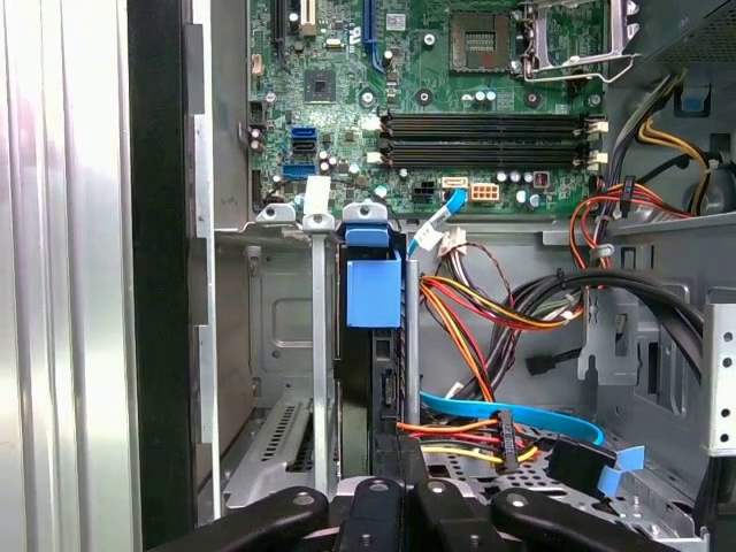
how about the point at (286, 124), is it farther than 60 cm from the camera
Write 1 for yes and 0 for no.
0
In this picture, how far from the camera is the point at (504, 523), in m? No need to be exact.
Approximately 0.10 m.
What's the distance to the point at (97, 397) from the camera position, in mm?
Somewhere near 337 mm.
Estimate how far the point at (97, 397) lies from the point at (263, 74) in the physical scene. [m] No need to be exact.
Looks like 0.27 m.
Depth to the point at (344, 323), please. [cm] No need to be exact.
Approximately 18 cm.
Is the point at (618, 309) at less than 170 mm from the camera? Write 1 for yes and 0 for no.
0
